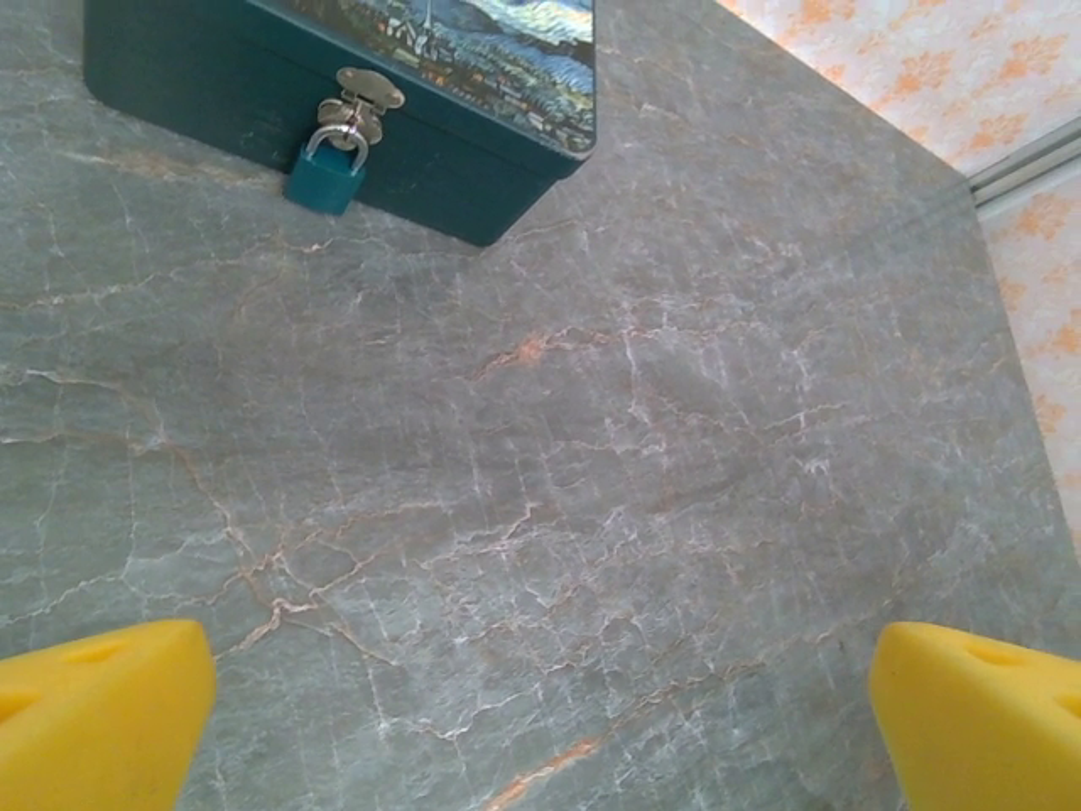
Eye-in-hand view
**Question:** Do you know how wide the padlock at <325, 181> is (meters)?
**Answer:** 0.024 m.

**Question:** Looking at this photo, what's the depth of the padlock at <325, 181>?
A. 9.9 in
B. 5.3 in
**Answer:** A

